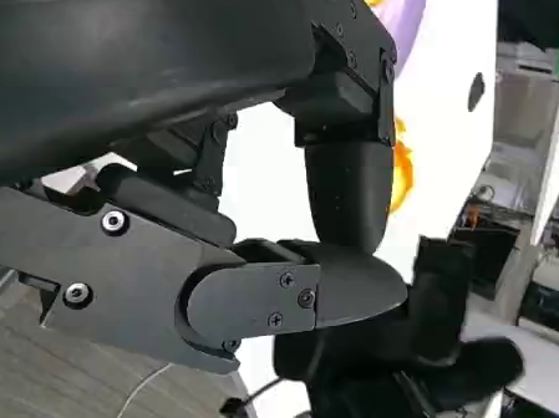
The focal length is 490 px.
distance camera to the spot at (x=81, y=362) - 118cm
the spot at (x=389, y=29) z-depth - 40cm
Distance (the spot at (x=235, y=198), the spot at (x=482, y=14)) - 48cm
range delta the spot at (x=552, y=151) minus the spot at (x=482, y=14) - 62cm
